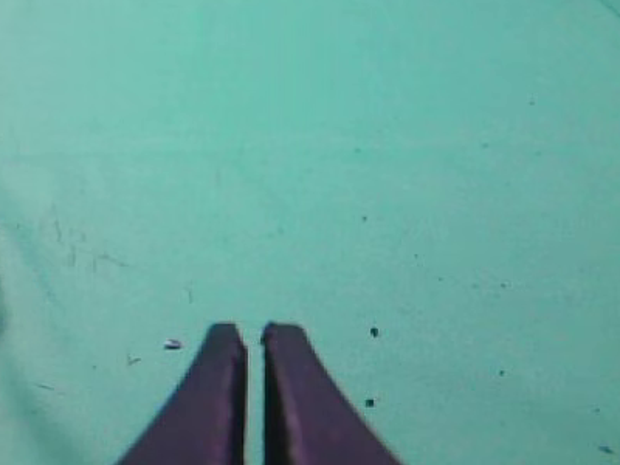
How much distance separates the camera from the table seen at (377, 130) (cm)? 39 centimeters.
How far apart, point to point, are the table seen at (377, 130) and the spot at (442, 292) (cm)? Just about 11 centimeters.
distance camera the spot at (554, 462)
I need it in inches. Depth: 10 inches.
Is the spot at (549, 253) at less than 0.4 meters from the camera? yes
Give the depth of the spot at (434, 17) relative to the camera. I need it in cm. 48 centimeters from the camera.
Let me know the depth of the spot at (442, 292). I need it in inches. Roughly 12 inches.
